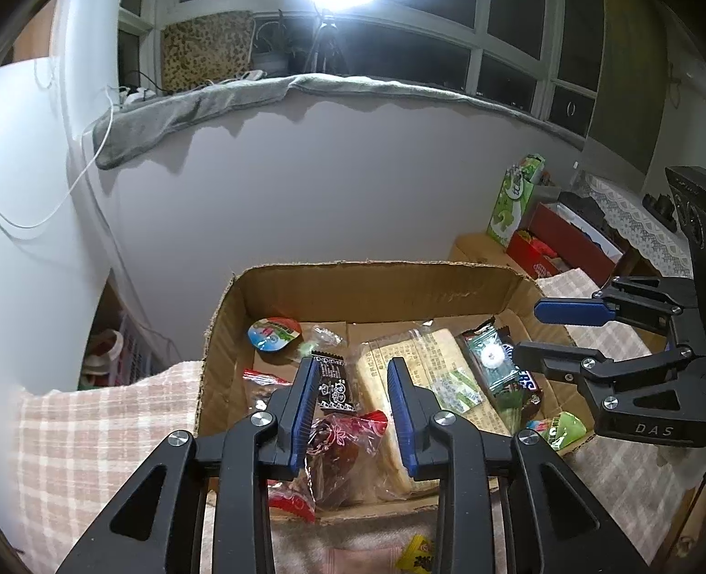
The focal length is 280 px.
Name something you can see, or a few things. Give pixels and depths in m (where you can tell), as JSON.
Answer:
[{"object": "yellow candy", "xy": [418, 556]}, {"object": "black sachet", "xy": [336, 387], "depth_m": 0.183}, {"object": "big clear-wrapped cracker pack", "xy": [418, 378]}, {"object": "cloth", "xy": [98, 424]}, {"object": "shallow cardboard box", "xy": [372, 282], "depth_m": 0.228}, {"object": "teal candy packet", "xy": [491, 360], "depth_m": 0.185}]

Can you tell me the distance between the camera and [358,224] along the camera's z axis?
2.246 ft

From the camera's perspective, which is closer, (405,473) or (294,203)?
(405,473)

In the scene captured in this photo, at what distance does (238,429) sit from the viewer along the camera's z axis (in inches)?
2.84

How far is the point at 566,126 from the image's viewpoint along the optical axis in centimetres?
140.1

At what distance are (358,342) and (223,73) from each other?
114.1 cm

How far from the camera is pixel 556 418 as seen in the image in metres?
0.156

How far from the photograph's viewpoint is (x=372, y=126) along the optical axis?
52.6cm

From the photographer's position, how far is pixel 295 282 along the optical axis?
0.719 ft

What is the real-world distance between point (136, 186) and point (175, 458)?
0.577m

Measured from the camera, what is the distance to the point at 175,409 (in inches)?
6.86

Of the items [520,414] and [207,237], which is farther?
[207,237]

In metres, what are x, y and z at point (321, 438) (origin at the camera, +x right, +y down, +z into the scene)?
(-0.016, 0.076, 0.126)

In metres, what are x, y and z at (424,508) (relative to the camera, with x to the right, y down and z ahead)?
(0.033, 0.101, 0.096)

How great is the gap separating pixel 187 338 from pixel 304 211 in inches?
19.71

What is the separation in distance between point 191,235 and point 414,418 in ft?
1.982

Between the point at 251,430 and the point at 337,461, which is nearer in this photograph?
the point at 251,430

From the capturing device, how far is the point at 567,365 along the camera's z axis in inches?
4.28
